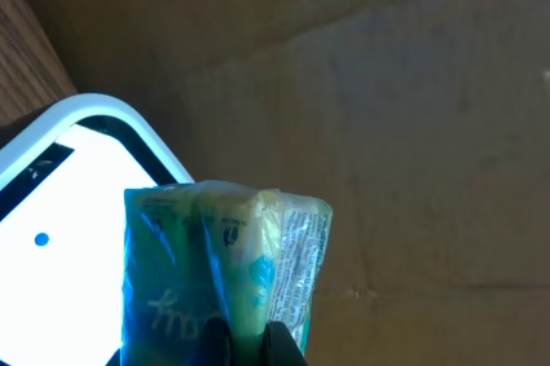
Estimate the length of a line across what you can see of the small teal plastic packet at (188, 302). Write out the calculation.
Real size ≈ 4.7 cm
Edges: (124, 301), (309, 304)
Size in pixels = sqrt((309 - 124)^2 + (304 - 301)^2) = 185 px
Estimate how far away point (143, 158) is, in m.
0.149
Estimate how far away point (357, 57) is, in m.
0.174
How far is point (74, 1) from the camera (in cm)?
21.4
